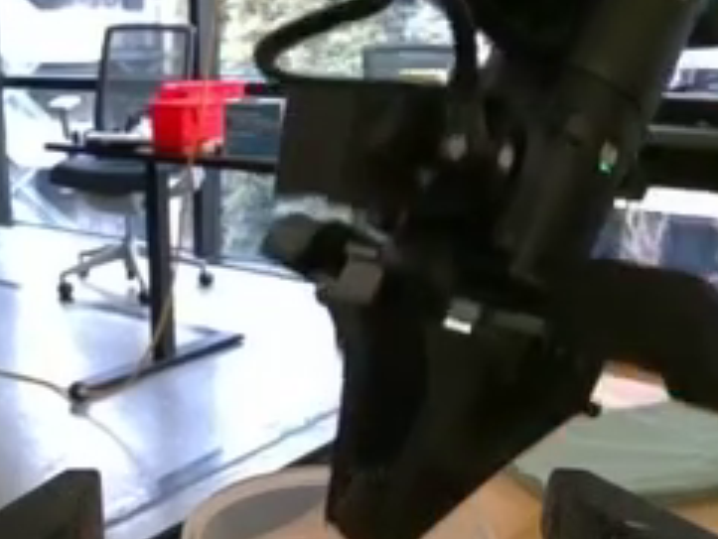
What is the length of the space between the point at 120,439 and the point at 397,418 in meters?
2.404

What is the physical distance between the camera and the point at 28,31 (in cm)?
458.2

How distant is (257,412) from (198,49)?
1.672m

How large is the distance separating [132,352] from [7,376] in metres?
0.435

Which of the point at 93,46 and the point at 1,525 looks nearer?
the point at 1,525

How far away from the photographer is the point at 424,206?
28.2cm

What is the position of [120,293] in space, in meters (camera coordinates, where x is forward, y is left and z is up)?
(3.813, 0.969, -0.097)

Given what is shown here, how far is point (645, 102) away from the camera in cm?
31.4

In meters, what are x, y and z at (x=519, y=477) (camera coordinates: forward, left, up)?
(0.575, -0.093, -0.124)

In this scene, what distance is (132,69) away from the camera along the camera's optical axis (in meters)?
3.591

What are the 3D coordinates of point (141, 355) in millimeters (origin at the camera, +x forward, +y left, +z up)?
(3199, 744, -293)

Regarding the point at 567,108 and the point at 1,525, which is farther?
the point at 567,108

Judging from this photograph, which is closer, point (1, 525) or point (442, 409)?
point (1, 525)

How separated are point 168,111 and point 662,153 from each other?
1663 mm

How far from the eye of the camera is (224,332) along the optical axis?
135.13 inches

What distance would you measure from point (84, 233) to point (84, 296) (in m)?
0.866

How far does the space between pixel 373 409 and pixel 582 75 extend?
119 millimetres

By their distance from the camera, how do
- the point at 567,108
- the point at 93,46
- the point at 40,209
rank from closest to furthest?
the point at 567,108, the point at 93,46, the point at 40,209

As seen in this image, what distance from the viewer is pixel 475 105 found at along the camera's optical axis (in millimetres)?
279

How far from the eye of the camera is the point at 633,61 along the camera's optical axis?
12.06 inches

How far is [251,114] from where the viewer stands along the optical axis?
2424 mm

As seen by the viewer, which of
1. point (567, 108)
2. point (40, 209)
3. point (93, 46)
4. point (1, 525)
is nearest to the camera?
point (1, 525)

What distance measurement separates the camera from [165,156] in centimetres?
253.6
